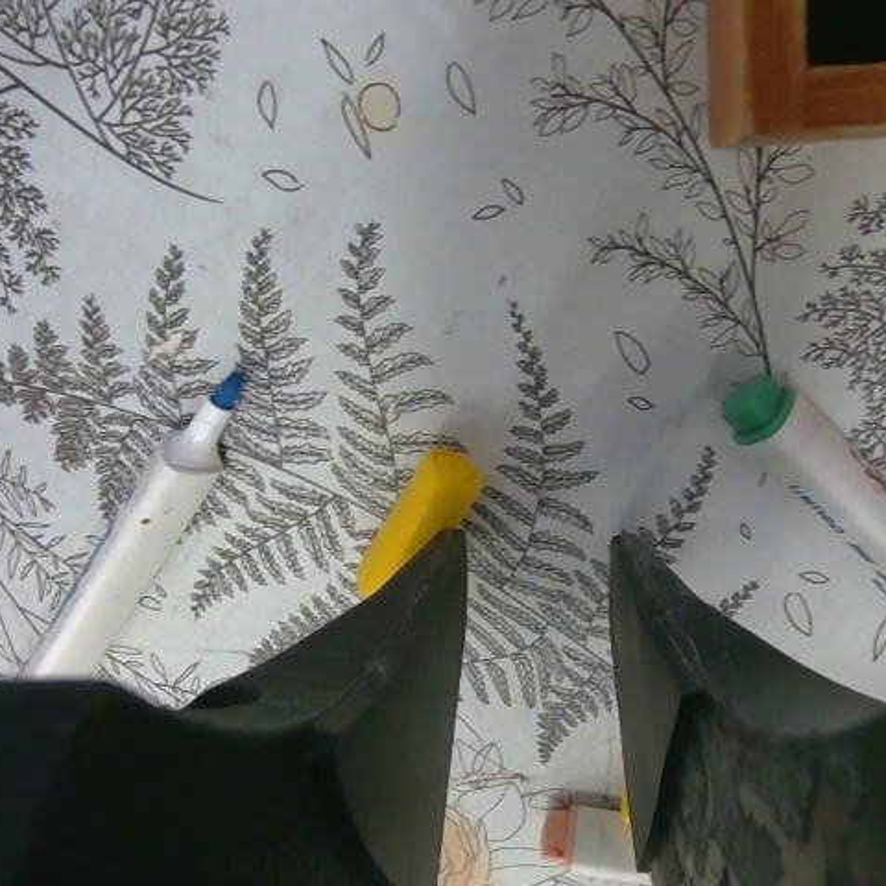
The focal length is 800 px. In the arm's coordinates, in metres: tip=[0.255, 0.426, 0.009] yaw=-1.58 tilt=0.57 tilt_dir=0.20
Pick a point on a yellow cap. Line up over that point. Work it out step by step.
Yellow cap: at (443, 488)
Going straight down, the gripper lands at: (539, 535)
Offset right in the picture ≈ -0.016 m
Offset up in the picture ≈ 0.012 m
Picture right, in the arm's axes = (cos(yaw), sin(yaw)) = (cos(-1.58), sin(-1.58)) = (-0.009, -1.000)
Picture up, in the arm's axes = (-sin(yaw), cos(yaw)) = (1.000, -0.009)
Move = offset right · picture right + offset up · picture up = -0.016 · (-0.009, -1.000) + 0.012 · (1.000, -0.009) = (0.012, 0.016) m
Target = tip + move = (0.255, 0.426) + (0.012, 0.016) = (0.267, 0.442) m
Length of the move = √(0.012² + 0.016²) = 0.02000 m
Already lined up (within 0.02 m)? 0.02000 ≥ 0.02, so no
